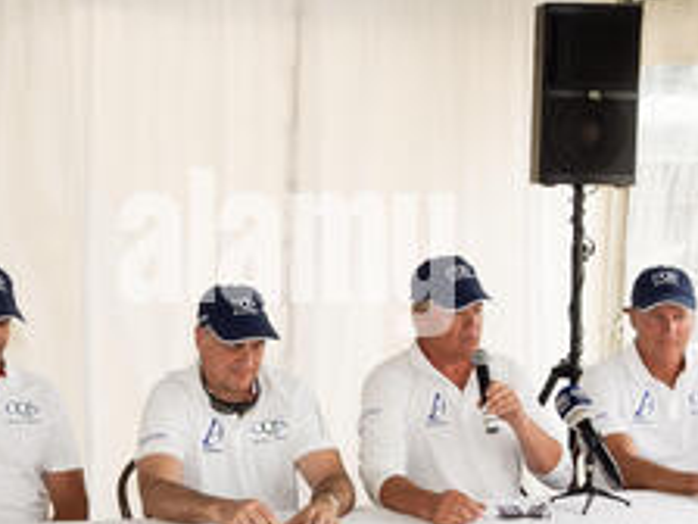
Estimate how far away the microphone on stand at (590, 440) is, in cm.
302.1
